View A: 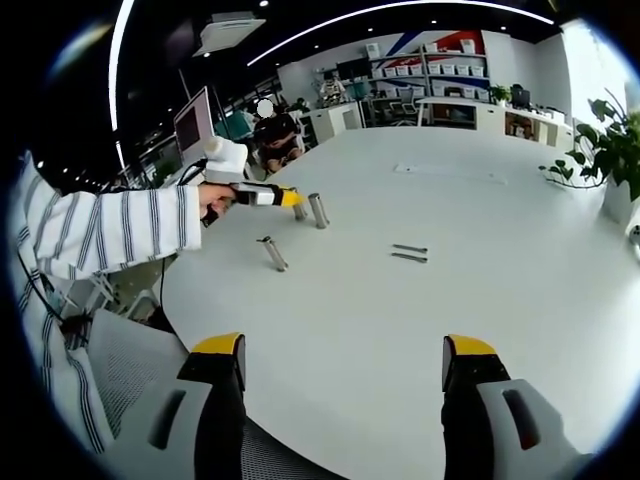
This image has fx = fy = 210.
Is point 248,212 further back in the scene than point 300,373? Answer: yes
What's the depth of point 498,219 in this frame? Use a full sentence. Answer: The estimated depth of point 498,219 from the camera is 29.0cm.
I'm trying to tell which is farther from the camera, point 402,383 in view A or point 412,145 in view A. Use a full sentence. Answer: Between point 402,383 in view A and point 412,145 in view A, the more distant from the lens is point 412,145 in view A.
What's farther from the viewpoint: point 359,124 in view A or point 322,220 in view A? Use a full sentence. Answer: Of point 359,124 in view A and point 322,220 in view A, the one sitting further away is point 359,124 in view A.
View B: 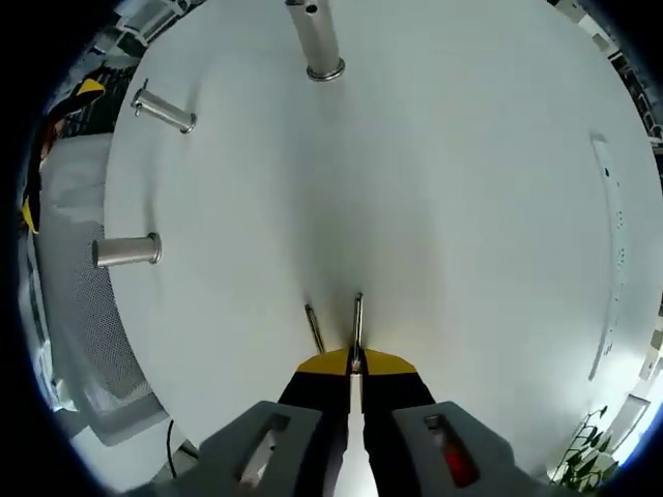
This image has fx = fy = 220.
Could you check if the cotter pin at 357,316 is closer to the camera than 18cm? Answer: yes
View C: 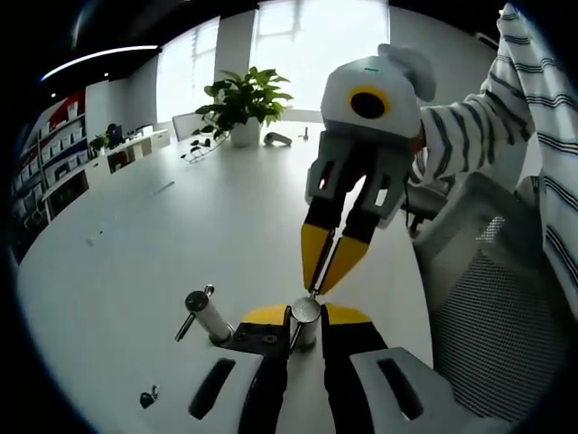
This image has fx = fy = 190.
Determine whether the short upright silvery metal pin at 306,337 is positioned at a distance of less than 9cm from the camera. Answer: no
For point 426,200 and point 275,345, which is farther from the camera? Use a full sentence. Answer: In terms of distance to the camera, between point 426,200 and point 275,345 the larger belongs to point 426,200.
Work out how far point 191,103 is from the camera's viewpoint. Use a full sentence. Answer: The distance between the lens and point 191,103 is 242.0cm.
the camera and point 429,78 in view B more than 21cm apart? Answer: no
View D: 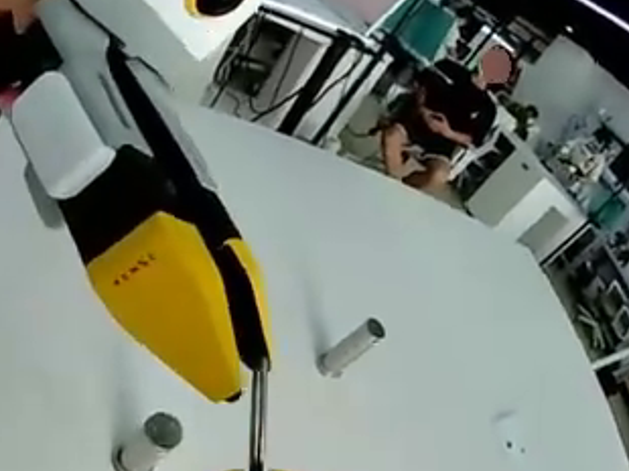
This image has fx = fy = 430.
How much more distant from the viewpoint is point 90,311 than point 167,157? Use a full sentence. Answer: Depth-wise, point 90,311 exceeds point 167,157 by 11.8cm.
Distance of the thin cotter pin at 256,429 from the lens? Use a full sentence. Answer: The distance between the lens and the thin cotter pin at 256,429 is 12.0cm.
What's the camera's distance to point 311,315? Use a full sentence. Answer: Measured from the camera, point 311,315 is 39.2cm away.
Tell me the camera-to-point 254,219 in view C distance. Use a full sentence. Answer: From where the picture was taken, point 254,219 in view C is about 30.9cm away.
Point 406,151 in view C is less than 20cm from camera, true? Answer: yes
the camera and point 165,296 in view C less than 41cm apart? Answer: yes
